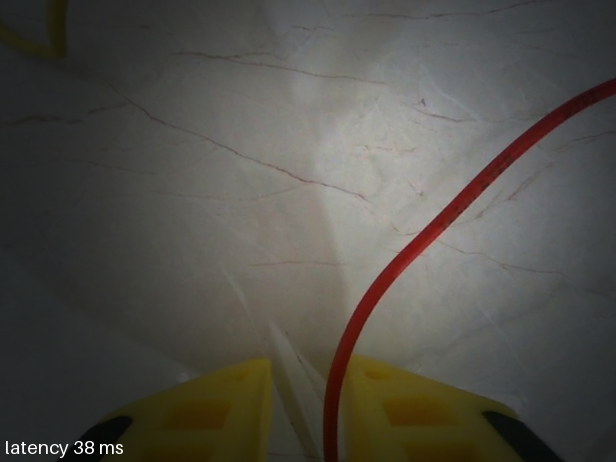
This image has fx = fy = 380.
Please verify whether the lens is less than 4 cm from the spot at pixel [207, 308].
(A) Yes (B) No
B
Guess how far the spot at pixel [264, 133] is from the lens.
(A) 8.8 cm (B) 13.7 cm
A
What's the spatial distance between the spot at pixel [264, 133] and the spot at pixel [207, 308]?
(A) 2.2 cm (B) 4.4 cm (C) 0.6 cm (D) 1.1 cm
B
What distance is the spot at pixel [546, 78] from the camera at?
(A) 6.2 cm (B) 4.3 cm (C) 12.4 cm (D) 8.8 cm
D
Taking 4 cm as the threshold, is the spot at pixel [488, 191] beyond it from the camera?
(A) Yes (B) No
A
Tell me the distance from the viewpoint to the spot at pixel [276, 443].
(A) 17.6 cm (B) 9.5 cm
B
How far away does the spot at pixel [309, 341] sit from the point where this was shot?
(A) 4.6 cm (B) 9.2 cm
B
